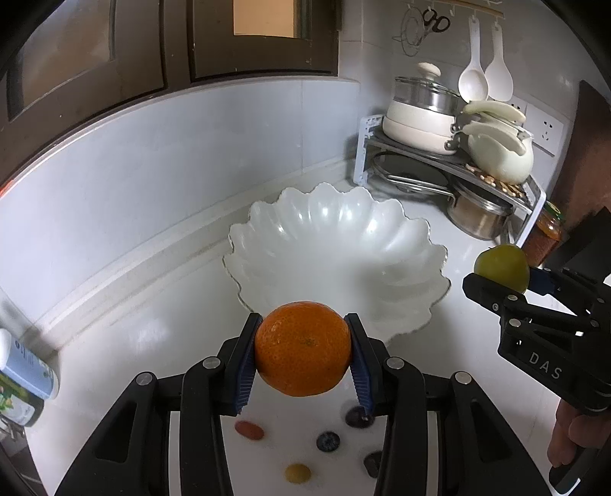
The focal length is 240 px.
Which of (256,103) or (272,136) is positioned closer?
(256,103)

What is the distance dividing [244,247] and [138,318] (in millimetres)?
189

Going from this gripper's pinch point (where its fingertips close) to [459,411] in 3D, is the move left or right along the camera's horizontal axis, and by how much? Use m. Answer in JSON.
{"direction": "right", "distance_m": 0.045}

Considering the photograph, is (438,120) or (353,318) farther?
(438,120)

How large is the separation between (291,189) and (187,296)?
22.7 centimetres

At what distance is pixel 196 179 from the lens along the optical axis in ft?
1.009

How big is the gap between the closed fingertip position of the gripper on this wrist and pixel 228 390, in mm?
72

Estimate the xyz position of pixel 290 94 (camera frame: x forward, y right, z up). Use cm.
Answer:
(32.8, -2.2, 28.1)

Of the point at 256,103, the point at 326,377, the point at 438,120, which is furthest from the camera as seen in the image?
the point at 438,120

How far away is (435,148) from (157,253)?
0.514m

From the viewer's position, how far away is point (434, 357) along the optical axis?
0.770 ft

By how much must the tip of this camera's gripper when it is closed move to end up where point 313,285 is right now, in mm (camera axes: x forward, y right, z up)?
(178, 14, -1)

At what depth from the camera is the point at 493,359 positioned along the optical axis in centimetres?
21.8

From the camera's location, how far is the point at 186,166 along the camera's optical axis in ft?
0.930

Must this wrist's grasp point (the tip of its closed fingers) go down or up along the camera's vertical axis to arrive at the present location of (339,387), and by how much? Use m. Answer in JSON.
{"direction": "down", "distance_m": 0.100}

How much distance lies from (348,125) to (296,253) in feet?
1.138

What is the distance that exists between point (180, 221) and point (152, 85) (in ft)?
0.736

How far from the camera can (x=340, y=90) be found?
1.294ft

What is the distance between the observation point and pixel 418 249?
31.1 centimetres

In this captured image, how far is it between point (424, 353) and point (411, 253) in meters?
0.146

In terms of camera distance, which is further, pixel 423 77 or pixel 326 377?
pixel 423 77

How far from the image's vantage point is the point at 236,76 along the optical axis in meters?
0.300

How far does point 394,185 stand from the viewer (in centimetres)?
54.1

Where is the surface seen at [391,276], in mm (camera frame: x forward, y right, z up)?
(315, 125, -25)

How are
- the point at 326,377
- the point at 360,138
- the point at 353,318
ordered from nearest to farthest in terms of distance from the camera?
1. the point at 326,377
2. the point at 353,318
3. the point at 360,138

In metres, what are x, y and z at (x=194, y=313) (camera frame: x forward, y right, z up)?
(0.280, -0.143, -0.072)

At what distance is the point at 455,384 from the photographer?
5.6cm
